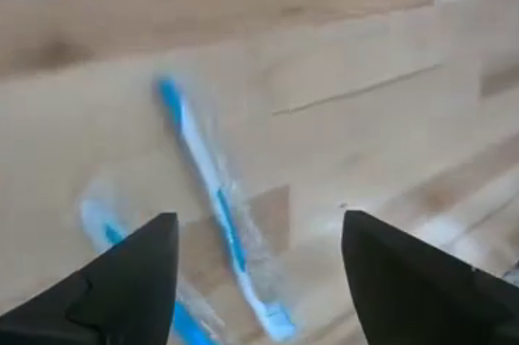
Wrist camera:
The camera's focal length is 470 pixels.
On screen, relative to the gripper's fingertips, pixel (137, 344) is lower.
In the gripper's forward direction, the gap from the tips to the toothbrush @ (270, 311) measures 14 cm.
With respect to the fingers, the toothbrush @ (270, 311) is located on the right.
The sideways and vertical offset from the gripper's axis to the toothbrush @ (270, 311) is 2 cm to the right and 14 cm down.
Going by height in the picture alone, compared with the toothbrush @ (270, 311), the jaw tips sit higher.
